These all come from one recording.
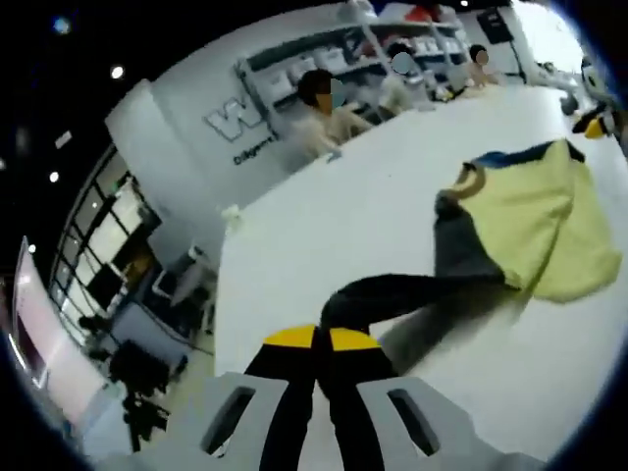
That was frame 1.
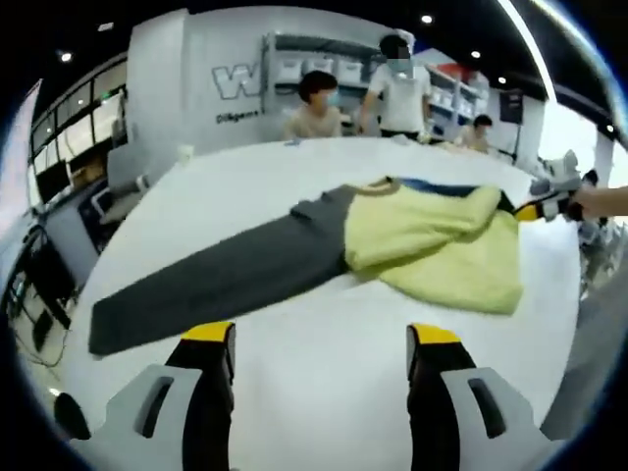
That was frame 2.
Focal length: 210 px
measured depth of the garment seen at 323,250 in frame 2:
23.8 cm.
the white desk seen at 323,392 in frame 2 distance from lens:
11.5 cm.
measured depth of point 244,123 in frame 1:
215.5 cm.
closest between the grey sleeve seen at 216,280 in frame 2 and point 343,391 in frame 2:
Point 343,391 in frame 2.
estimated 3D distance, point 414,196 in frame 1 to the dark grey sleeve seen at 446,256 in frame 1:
17.8 cm.
